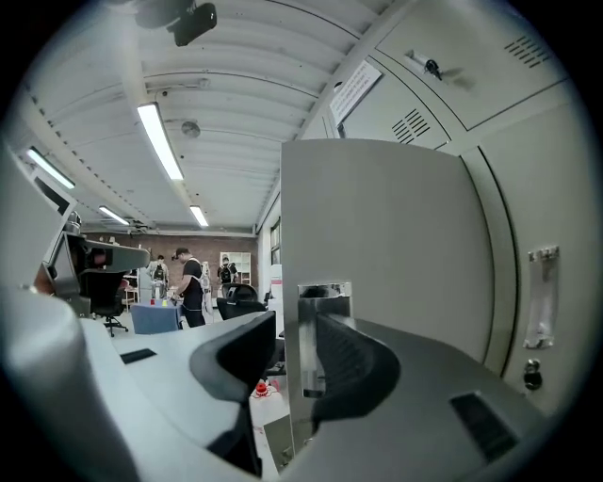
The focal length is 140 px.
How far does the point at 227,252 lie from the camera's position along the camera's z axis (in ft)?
14.35

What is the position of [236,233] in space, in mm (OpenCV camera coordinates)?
(-2059, -372, 4543)

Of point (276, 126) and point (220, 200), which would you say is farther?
point (220, 200)

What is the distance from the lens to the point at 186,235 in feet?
12.87

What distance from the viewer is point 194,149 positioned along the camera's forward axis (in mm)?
1491

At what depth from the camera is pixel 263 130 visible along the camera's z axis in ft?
4.74

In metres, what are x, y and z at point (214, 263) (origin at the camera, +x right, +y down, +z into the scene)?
(-2.690, 0.583, 4.155)

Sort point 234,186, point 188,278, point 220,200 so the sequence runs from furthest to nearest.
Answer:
point 220,200 → point 234,186 → point 188,278

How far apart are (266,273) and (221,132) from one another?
137.69 inches

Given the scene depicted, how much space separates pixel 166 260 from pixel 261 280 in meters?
3.21

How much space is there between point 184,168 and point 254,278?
3.64 metres

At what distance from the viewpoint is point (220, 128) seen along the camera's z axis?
1296 mm

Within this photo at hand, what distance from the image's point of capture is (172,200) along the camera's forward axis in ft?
8.34

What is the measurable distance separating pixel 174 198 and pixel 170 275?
2.62 meters

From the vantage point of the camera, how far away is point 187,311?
5.379ft

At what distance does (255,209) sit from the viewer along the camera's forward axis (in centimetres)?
365.7

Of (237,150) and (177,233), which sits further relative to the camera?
(177,233)

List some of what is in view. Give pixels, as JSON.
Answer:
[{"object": "door", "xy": [378, 234]}, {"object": "metal handle", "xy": [309, 354]}]
